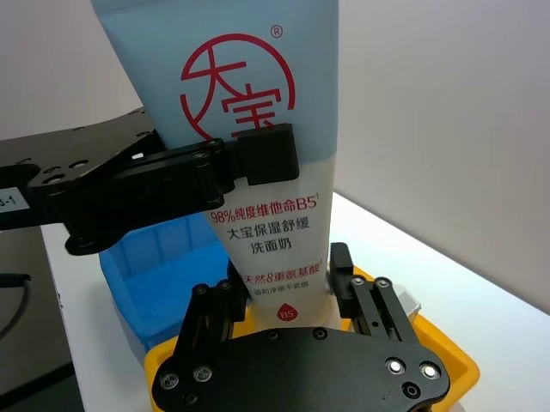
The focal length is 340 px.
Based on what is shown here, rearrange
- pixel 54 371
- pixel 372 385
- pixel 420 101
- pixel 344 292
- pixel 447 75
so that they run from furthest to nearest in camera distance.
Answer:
pixel 54 371 → pixel 420 101 → pixel 447 75 → pixel 344 292 → pixel 372 385

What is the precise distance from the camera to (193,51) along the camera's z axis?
0.096m

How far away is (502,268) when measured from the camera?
46.9 cm

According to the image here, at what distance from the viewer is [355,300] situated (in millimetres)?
145

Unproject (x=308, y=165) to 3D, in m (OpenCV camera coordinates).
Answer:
(0.011, -0.014, 0.115)

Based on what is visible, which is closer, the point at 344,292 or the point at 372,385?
the point at 372,385

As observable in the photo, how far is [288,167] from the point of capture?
4.75 inches

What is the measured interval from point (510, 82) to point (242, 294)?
0.405 meters

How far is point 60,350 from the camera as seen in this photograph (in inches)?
39.50

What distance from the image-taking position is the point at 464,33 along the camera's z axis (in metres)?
0.401

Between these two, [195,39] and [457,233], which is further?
[457,233]

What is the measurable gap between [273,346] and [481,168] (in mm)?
436

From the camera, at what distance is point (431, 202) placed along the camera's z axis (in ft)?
1.716

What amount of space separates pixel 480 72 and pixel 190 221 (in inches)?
16.79

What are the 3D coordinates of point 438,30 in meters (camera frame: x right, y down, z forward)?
(0.205, -0.222, 0.423)

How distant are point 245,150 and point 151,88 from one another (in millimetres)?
35

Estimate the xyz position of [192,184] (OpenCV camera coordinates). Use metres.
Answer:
(-0.028, -0.007, 0.111)

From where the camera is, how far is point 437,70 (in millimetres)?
442

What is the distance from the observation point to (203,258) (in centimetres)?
51.0

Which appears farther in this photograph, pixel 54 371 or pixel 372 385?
pixel 54 371

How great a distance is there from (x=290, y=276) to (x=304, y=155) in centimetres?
5.9

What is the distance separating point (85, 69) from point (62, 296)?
1.508 ft

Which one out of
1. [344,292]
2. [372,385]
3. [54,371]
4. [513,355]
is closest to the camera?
[372,385]
